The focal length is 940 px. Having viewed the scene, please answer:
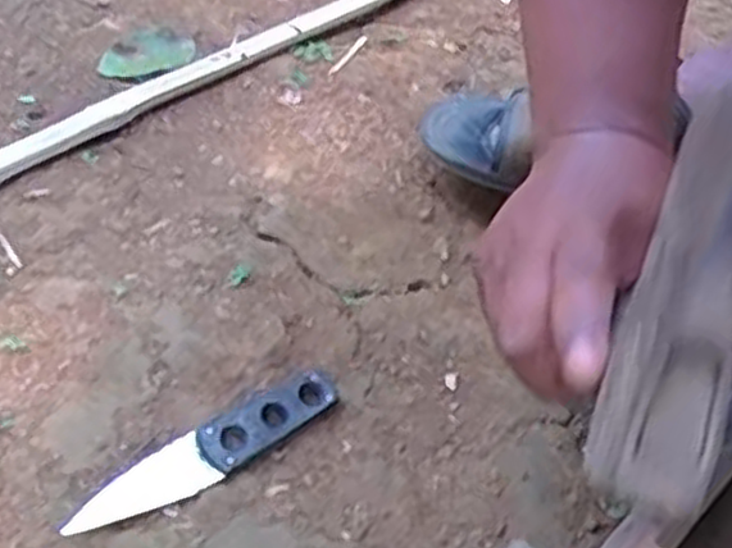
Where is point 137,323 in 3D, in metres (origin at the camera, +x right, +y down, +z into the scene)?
(-0.130, 0.028, 0.531)

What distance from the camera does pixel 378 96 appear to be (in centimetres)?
71.6

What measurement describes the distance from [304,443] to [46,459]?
134 mm

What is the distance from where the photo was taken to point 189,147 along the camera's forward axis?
2.177 ft

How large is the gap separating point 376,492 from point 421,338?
109 millimetres

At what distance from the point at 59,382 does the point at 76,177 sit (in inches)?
6.86

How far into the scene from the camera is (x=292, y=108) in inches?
27.58

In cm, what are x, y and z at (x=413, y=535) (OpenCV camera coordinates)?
(2.4, 13.3, 47.6)

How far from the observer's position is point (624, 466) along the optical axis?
10.70 inches

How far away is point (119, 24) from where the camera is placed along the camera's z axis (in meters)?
0.759

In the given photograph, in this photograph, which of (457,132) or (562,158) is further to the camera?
(457,132)

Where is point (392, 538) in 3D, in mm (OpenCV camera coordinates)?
(13, 134, 473)

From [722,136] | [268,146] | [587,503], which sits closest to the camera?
[722,136]

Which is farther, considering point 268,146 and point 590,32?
point 268,146

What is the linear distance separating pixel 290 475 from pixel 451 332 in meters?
0.138

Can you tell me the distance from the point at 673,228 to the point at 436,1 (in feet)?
1.900

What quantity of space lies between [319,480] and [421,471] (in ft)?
0.182

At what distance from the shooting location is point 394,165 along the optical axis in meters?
0.659

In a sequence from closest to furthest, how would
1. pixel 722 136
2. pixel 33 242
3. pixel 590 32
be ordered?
pixel 722 136 → pixel 590 32 → pixel 33 242

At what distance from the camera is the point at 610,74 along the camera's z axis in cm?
41.7

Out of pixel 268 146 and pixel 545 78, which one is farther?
pixel 268 146

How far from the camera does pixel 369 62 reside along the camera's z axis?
0.745 metres

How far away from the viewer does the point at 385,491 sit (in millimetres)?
491
